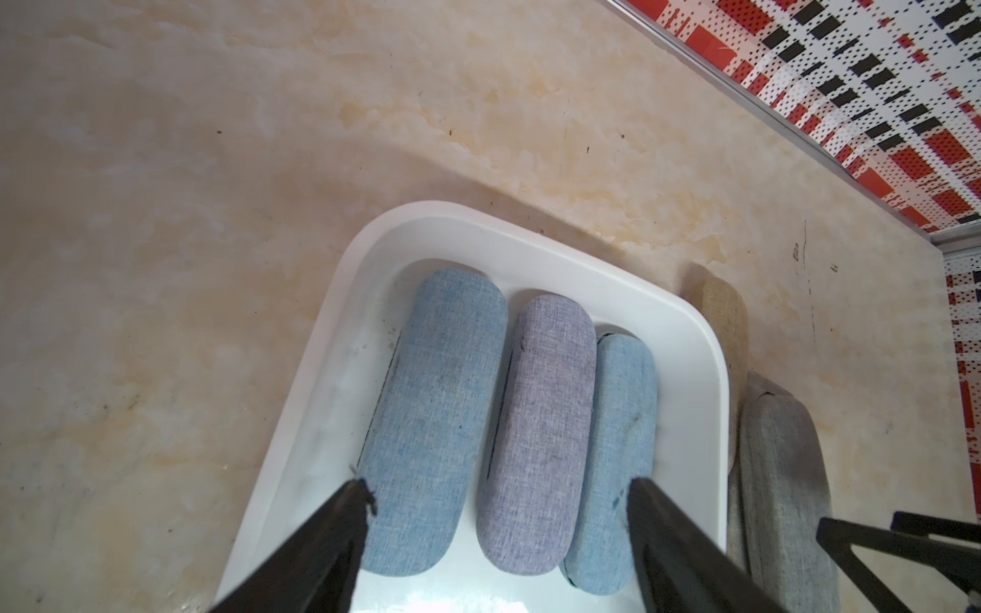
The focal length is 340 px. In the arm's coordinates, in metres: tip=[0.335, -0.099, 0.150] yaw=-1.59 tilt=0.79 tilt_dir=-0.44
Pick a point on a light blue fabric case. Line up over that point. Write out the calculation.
Light blue fabric case: at (420, 452)
Where the gripper would land: (424, 447)
Offset right in the image ≈ -0.002 m
Offset up in the image ≈ -0.002 m
Image right, in the arm's axes = (cos(yaw), sin(yaw)) = (cos(-1.59), sin(-1.59)) = (-0.019, -1.000)
Image up, in the arm's axes = (-sin(yaw), cos(yaw)) = (1.000, -0.019)
Move = offset right × image right + offset up × image up = -0.002 × (-0.019, -1.000) + (-0.002) × (1.000, -0.019) = (-0.002, 0.002) m
Goal = tip + move = (0.335, -0.099) + (-0.002, 0.002) = (0.333, -0.097) m
Length of the move = √((-0.002)² + 0.002²) = 0.003 m
Already lined up (within 0.02 m)? 0.003 < 0.02, so yes
